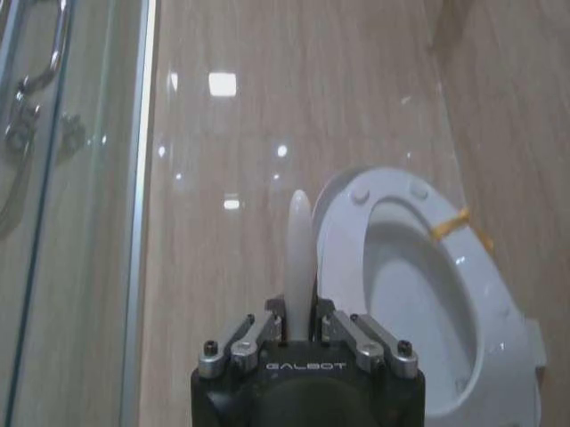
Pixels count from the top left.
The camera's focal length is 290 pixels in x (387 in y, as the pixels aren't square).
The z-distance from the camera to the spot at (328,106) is 100 cm.
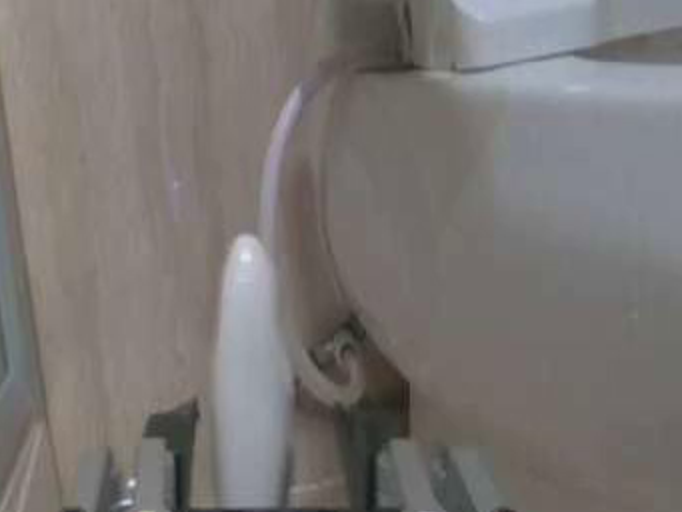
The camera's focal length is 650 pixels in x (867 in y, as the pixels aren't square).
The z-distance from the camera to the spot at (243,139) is 77 cm.
